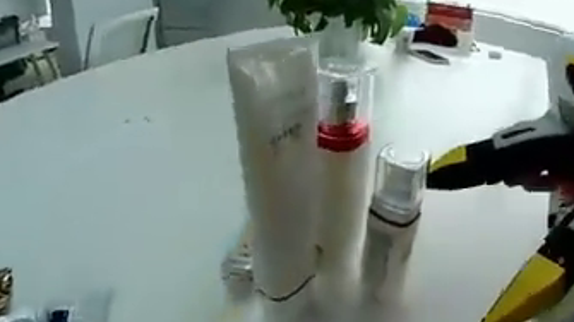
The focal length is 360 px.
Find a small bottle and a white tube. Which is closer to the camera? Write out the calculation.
Small bottle: pixel (401, 172), depth ≈ 20.3 cm
White tube: pixel (271, 74), depth ≈ 15.5 cm
Compare the depths: 15.5 < 20.3
Closer to the camera: white tube
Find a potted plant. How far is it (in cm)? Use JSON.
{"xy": [340, 0], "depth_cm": 84.2}
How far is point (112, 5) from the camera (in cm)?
223.6
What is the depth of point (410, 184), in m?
0.21
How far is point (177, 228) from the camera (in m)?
0.33
